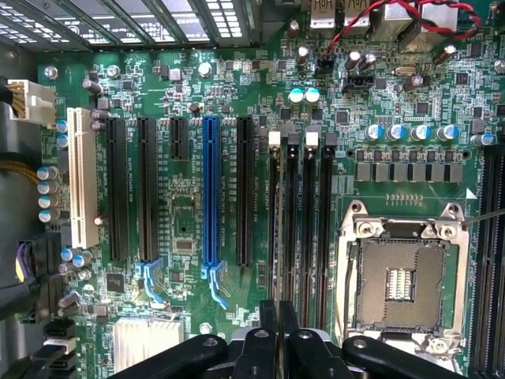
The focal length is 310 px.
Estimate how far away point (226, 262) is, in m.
0.200
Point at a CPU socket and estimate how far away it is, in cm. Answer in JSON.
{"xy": [398, 275], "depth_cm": 18.9}
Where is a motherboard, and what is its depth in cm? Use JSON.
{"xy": [181, 212], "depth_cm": 20.0}
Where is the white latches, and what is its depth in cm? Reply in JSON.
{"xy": [274, 140], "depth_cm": 17.2}
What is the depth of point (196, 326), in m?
0.205
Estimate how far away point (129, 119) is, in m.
0.197
